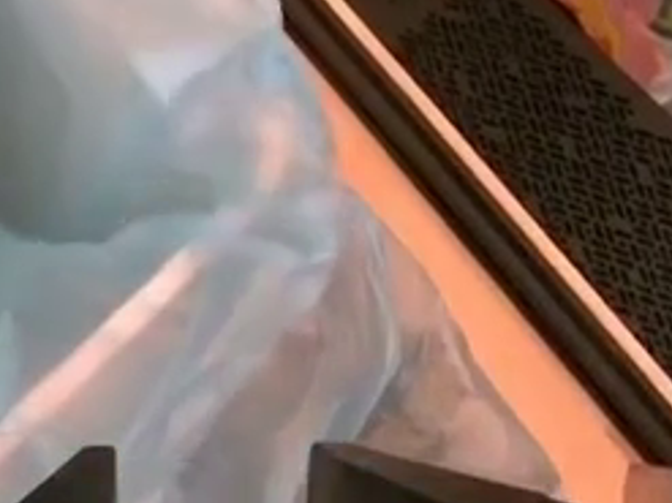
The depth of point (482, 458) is 0.408 meters.
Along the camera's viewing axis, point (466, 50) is 0.887 meters out.
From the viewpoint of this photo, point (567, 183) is 0.867 meters away.
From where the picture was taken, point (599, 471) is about 0.488 meters away.
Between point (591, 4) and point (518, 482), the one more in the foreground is point (518, 482).
